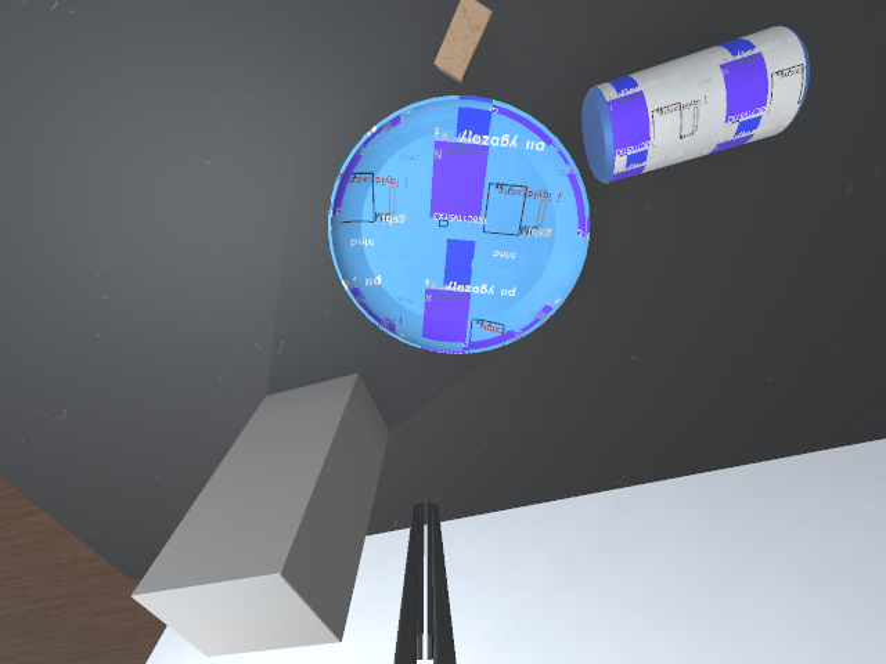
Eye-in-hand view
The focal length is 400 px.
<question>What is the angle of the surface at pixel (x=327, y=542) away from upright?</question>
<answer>0°</answer>
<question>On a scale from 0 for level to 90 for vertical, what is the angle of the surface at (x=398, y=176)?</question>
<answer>0°</answer>
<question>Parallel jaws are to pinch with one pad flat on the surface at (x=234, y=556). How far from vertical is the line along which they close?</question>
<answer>90°</answer>
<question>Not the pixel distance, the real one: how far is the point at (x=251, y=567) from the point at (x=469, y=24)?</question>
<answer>37 centimetres</answer>
